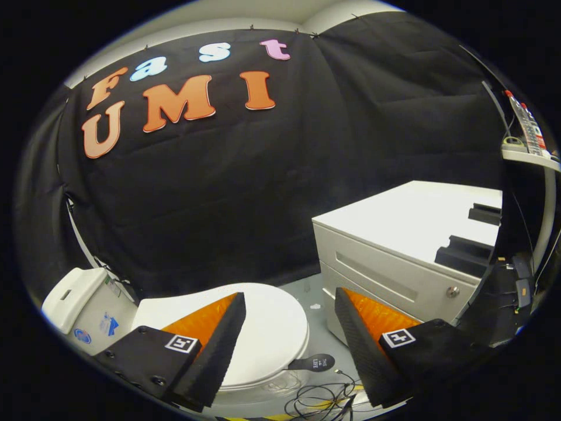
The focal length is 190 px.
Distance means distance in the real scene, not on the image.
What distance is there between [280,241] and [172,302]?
857 millimetres

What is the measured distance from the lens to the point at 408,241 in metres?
0.274

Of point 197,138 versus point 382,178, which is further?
point 382,178

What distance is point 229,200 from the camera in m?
1.056

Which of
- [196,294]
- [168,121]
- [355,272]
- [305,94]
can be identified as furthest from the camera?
[305,94]

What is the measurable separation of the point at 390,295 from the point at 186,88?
1.353m

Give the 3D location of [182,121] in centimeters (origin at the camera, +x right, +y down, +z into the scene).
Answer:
(-54.0, -56.0, 84.5)

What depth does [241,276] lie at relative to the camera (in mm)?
1222

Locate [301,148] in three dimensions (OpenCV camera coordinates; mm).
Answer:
(126, -437, 1109)

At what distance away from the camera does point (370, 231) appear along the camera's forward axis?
34.6 cm

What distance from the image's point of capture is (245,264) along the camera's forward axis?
120.4 centimetres

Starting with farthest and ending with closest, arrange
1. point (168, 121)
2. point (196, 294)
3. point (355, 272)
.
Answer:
1. point (168, 121)
2. point (196, 294)
3. point (355, 272)

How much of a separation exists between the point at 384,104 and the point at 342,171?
602mm

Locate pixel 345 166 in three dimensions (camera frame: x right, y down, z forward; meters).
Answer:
(0.425, -0.333, 1.184)

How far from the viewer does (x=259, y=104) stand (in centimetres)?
95.9

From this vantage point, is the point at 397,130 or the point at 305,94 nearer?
the point at 397,130

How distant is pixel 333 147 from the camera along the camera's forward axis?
114.6 cm

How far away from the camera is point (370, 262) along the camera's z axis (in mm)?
331

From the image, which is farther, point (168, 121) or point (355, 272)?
point (168, 121)

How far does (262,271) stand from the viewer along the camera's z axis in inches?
49.56

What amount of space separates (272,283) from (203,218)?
70.6 centimetres

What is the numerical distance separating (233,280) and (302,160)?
1.014 meters

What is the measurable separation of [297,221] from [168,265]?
0.918m
